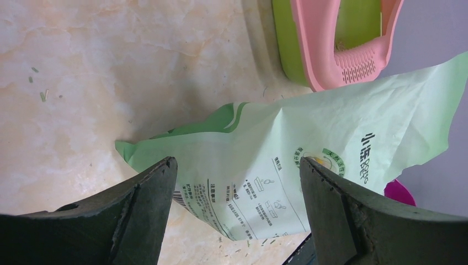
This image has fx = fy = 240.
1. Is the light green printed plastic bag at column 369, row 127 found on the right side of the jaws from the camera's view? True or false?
True.
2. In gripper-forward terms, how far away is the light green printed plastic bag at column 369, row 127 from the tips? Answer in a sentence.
Along where the gripper points, the separation between its tips and the light green printed plastic bag at column 369, row 127 is 4.4 centimeters.
